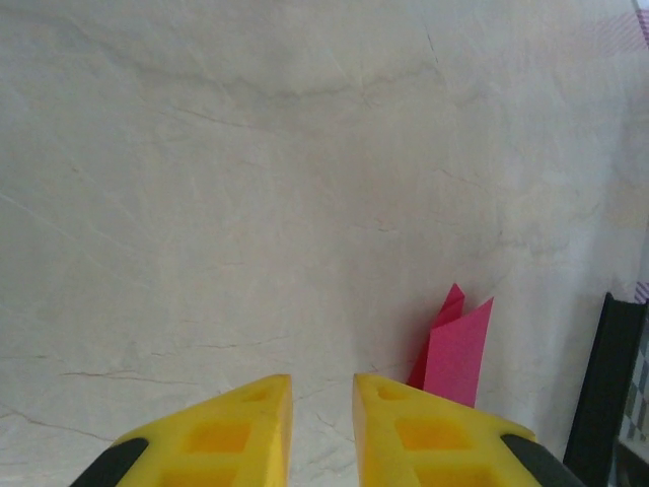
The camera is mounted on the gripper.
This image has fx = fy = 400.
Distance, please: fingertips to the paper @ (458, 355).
about 19.5 cm
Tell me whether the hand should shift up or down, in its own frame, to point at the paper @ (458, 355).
down
